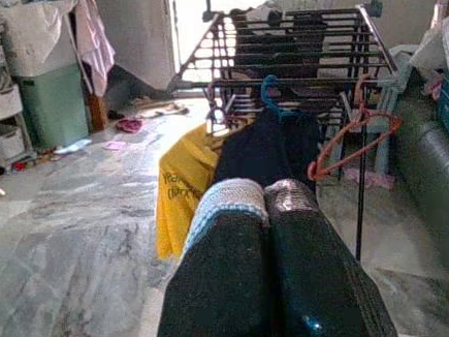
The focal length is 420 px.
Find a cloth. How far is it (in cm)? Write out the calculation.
Pixel: (187, 165)
Edge pixels: (158, 255), (201, 126)
Apparent size = √((201 − 158)² + (255 − 126)²) = 136 px
Physical size ≈ 33.5 cm
Depth = focal length × physical size / apparent size = 420 × 33.5 / 136 = 103.5 cm
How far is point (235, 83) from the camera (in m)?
1.01
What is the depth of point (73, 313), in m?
1.47
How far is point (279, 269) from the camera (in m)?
0.07
